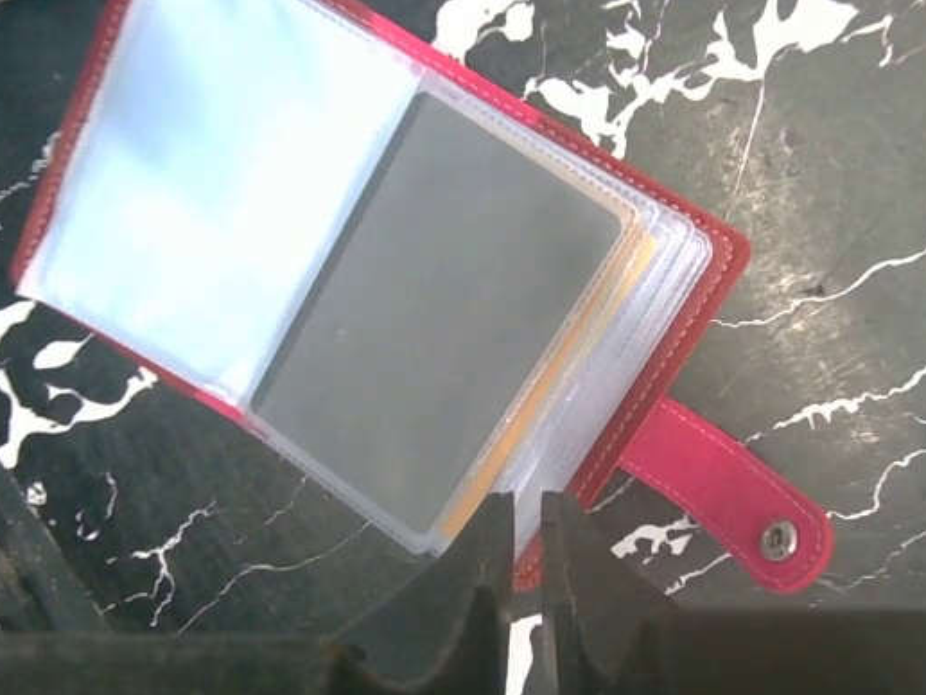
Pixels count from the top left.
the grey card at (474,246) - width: 2.1 inches
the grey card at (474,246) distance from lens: 6.6 inches
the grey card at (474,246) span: 3.3 inches
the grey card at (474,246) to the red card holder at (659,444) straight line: 2.6 inches
